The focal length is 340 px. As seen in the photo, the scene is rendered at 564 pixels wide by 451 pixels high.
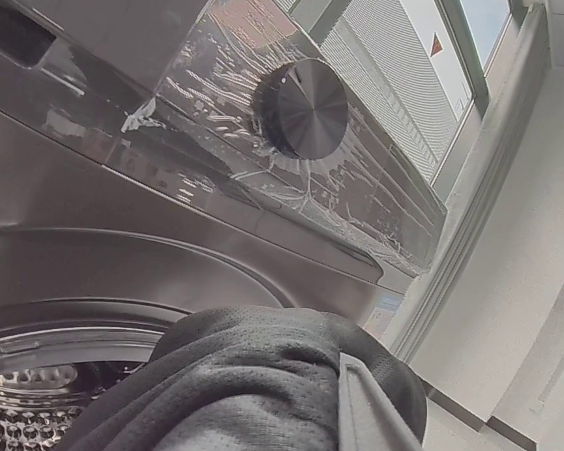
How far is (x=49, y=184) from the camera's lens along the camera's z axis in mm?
136

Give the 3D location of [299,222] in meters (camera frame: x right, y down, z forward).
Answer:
(0.012, -0.002, 0.236)

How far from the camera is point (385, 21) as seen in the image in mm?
1154

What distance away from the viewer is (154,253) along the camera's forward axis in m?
0.188

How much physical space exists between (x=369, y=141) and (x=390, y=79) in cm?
127.6

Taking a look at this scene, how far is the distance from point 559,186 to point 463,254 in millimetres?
857

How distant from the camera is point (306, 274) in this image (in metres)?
0.269

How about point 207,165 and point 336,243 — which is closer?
point 207,165

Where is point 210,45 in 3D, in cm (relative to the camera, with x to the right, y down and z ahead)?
(-3.6, -8.6, 14.8)

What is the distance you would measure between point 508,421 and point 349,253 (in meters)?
2.527

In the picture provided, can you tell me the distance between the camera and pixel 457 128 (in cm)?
186.8

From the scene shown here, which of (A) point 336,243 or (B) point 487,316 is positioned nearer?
(A) point 336,243

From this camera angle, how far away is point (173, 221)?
0.181m

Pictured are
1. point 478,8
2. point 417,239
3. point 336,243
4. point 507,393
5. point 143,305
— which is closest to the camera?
point 143,305

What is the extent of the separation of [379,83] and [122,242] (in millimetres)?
1367

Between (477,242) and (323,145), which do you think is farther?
(477,242)

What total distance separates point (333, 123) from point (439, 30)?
5.393ft

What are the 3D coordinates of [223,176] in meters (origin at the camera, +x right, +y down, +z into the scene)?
(-0.032, -0.027, 0.185)

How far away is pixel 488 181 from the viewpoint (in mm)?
1856

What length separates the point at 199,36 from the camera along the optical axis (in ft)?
0.470

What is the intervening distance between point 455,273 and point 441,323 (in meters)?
0.375

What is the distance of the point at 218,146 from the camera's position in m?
0.172

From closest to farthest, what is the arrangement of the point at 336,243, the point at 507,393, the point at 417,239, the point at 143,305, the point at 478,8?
the point at 143,305, the point at 336,243, the point at 417,239, the point at 478,8, the point at 507,393
